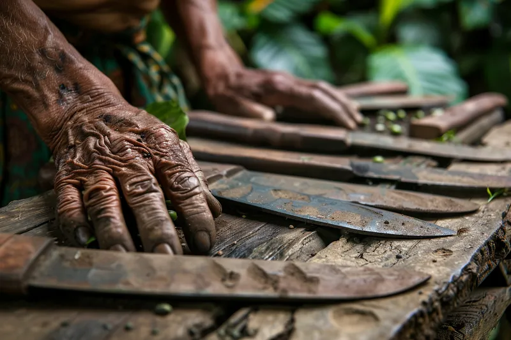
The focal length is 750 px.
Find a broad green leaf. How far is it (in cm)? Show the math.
Pixel: (418, 69)
Edge pixels: (369, 57), (465, 83)
Size in pixels = √((465 - 369)² + (83 - 57)²) = 99 px
Physical size ≈ 17.1 cm
Distance = focal length × physical size / size in pixels = 750 × 17.1 / 99 = 129.5 cm
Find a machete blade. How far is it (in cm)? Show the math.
Pixel: (211, 278)
Edge pixels: (0, 268), (425, 281)
Size in pixels = √((425 - 0)² + (281 - 268)²) = 425 px
Physical size ≈ 28.3 cm
Distance = focal length × physical size / size in pixels = 750 × 28.3 / 425 = 49.9 cm
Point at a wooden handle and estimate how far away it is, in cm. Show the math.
Pixel: (272, 160)
Edge pixels: (190, 147), (352, 173)
Size in pixels = √((352 - 190)² + (173 - 147)²) = 164 px
Physical size ≈ 15.5 cm
Distance = focal length × physical size / size in pixels = 750 × 15.5 / 164 = 70.9 cm
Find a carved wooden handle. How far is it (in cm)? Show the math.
Pixel: (457, 116)
Edge pixels: (410, 134), (504, 97)
Size in pixels = √((504 - 410)² + (134 - 97)²) = 101 px
Physical size ≈ 11.7 cm
Distance = focal length × physical size / size in pixels = 750 × 11.7 / 101 = 86.9 cm
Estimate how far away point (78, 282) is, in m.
0.489
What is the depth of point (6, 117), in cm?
75.7
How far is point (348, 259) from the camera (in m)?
0.550
